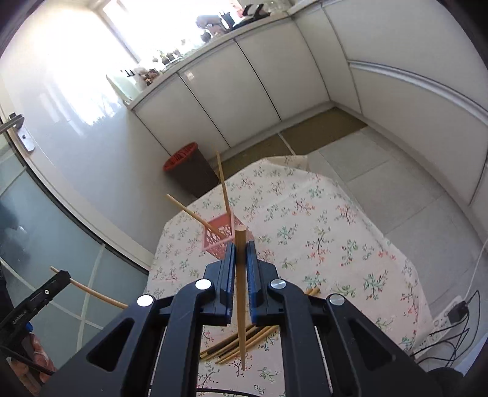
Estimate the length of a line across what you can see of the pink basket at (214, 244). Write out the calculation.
Physical span ≈ 9.4 cm
Edges: (208, 252), (232, 211)
Span in the image = √((232 - 208)² + (252 - 211)²) = 48 px
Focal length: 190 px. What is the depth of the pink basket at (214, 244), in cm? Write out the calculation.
Distance = focal length · physical span / span in the image = 190 · 9.4 / 48 = 37.2 cm
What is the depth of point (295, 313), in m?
0.060
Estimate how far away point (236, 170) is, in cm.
121.9
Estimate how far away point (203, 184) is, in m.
1.167
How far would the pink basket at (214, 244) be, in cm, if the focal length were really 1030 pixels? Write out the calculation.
Distance = focal length · physical span / span in the image = 1030 · 9.4 / 48 = 201.7 cm
